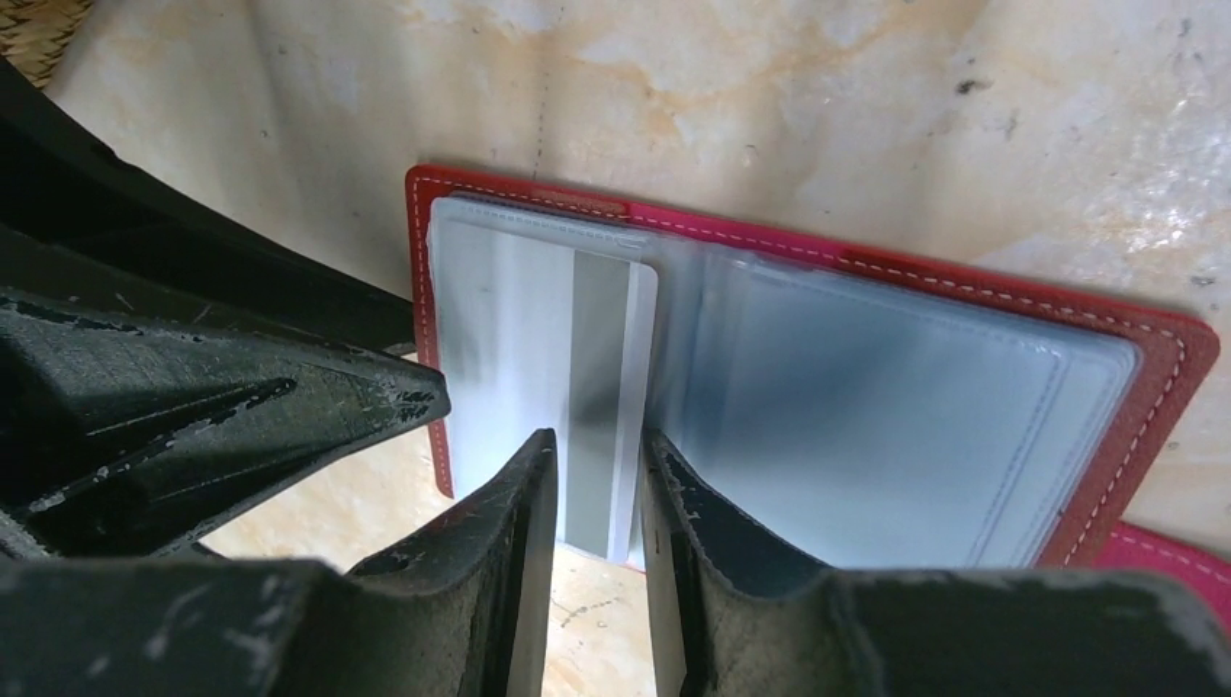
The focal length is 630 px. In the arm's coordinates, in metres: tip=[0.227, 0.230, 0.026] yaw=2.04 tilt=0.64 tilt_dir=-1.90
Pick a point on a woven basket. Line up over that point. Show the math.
Woven basket: pixel (37, 54)
Where the gripper would land: (606, 431)
Gap right in the image ≈ -0.187 m
Gap up in the image ≈ 0.082 m
Image right, in the arm's axes = (cos(yaw), sin(yaw)) = (cos(2.04), sin(2.04)) = (-0.452, 0.892)
Image up, in the arm's axes = (-sin(yaw), cos(yaw)) = (-0.892, -0.452)
Move = gap right * image right + gap up * image up = -0.187 * (-0.452, 0.892) + 0.082 * (-0.892, -0.452) = (0.011, -0.204) m
New position = tip + move = (0.227, 0.230) + (0.011, -0.204) = (0.238, 0.026) m
Length of the move = sqrt(0.011^2 + (-0.204)^2) = 0.204 m
Lined up already (within 0.02 m)? 0.204 >= 0.02, so no
